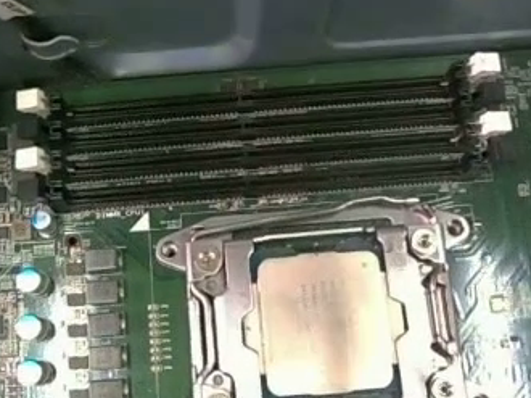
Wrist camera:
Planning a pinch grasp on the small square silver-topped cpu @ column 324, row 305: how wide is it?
41 millimeters

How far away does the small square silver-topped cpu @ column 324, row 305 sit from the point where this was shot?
200 millimeters

